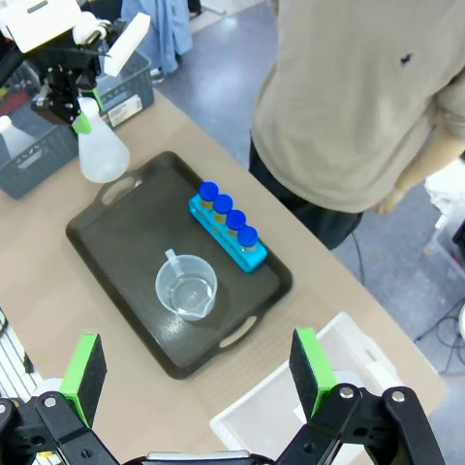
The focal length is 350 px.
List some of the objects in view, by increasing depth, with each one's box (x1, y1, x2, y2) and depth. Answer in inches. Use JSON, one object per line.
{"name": "white plastic bottle", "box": [78, 98, 130, 183], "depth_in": 20.2}
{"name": "white plastic tray", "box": [210, 313, 402, 465], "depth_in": 22.1}
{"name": "blue capped vial", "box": [237, 226, 259, 253], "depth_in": 22.1}
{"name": "blue capped vial", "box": [226, 209, 246, 238], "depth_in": 22.5}
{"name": "blue capped vial", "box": [213, 195, 233, 224], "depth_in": 23.0}
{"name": "blue capped vial", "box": [199, 181, 219, 209], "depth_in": 23.5}
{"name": "blue tube rack", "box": [189, 195, 267, 273], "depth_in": 24.1}
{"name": "clear plastic beaker", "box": [155, 249, 218, 321], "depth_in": 25.7}
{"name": "dark brown tray", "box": [67, 152, 293, 379], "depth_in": 27.7}
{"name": "gray plastic crate", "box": [97, 51, 154, 127], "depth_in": 28.9}

